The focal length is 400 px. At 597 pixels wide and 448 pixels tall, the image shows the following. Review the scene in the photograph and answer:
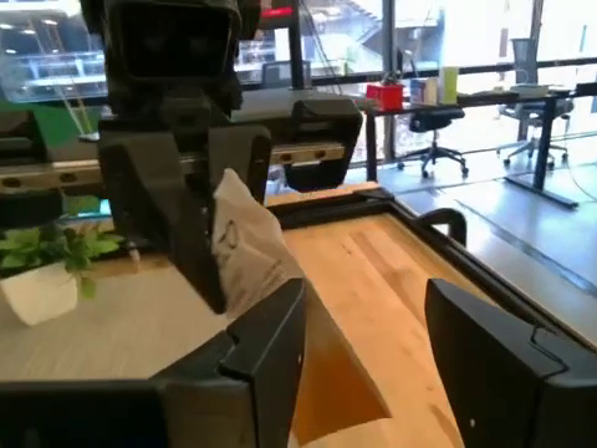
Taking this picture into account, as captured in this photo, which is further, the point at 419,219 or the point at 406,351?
the point at 419,219

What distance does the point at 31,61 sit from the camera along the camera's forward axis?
314.2cm

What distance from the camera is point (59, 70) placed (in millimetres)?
3177

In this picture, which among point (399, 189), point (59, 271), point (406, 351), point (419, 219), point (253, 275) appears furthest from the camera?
point (399, 189)

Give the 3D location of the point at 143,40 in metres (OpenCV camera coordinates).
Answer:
(-0.063, -0.076, 0.173)

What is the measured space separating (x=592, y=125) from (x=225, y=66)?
5.27 metres

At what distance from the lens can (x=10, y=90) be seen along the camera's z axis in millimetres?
3186

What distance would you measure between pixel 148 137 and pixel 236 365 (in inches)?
5.35

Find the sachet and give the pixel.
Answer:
(245, 243)

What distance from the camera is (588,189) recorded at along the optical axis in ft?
9.99

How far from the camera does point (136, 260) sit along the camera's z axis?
0.62 meters

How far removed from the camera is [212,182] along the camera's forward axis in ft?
0.61

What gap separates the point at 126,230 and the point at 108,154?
0.139 ft

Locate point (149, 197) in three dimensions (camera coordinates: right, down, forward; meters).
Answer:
(-0.061, -0.011, 0.172)

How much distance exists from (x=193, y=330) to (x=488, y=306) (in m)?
0.41

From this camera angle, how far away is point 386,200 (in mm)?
735

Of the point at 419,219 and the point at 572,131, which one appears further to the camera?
the point at 572,131

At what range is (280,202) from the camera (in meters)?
0.78
